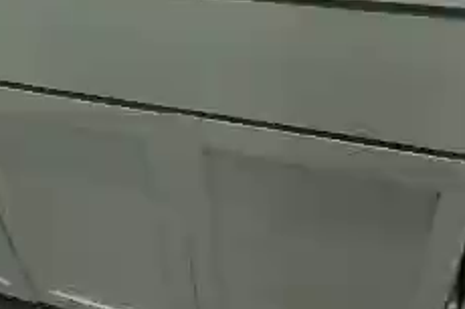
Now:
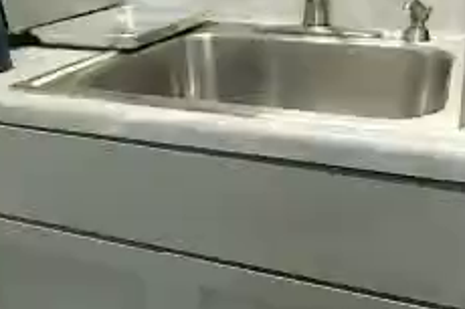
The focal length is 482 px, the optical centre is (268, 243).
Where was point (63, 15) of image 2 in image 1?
out of view
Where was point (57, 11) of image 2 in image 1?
out of view
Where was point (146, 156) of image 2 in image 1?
[148, 2]
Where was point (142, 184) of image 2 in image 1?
[144, 35]
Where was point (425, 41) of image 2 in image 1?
out of view
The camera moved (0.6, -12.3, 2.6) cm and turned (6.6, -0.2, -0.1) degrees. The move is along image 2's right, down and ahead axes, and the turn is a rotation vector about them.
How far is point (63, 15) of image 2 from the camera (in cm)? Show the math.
In image 1: out of view, so can't triangulate
Estimated depth ≈ 95.3 cm
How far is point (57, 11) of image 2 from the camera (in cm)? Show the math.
In image 1: out of view, so can't triangulate
Estimated depth ≈ 93.7 cm
